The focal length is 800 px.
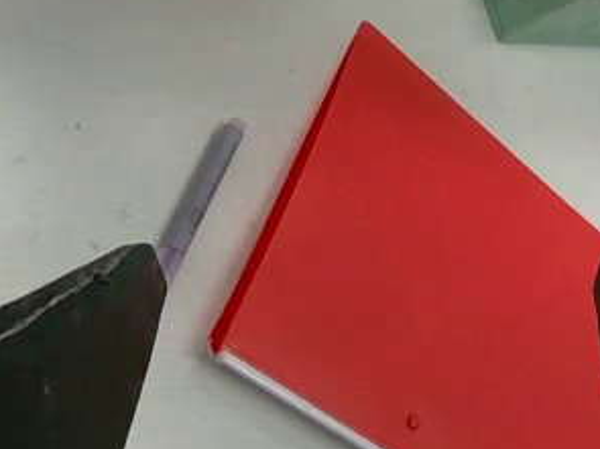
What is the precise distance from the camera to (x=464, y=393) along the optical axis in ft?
1.45

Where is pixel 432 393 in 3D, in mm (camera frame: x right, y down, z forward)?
(71, 90, 428)

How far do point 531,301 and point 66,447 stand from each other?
0.43m

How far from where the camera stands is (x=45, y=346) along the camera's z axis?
11.1cm

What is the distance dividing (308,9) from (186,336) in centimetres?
21.3

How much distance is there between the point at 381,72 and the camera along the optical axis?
49.1 cm

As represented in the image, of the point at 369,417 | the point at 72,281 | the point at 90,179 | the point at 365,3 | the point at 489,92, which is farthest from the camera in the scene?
the point at 489,92

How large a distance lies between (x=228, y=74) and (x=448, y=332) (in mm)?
188

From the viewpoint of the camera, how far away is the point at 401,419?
411mm

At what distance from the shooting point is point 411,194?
1.546 feet

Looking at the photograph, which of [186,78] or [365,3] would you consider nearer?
[186,78]

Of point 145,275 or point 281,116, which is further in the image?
point 281,116

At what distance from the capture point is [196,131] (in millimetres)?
407

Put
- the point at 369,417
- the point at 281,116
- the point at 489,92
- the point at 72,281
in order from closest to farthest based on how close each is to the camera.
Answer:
the point at 72,281 → the point at 369,417 → the point at 281,116 → the point at 489,92

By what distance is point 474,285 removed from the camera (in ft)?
1.57

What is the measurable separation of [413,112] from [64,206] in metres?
0.23

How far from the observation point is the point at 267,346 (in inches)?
14.86

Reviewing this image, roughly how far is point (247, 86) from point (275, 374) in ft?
0.51

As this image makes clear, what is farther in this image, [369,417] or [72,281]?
[369,417]

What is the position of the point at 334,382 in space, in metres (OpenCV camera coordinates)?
(0.018, 0.077, 0.394)

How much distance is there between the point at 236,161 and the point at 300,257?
59 mm

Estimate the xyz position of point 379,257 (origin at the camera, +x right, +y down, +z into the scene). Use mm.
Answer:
(44, 18, 438)

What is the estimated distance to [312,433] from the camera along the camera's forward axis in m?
0.40
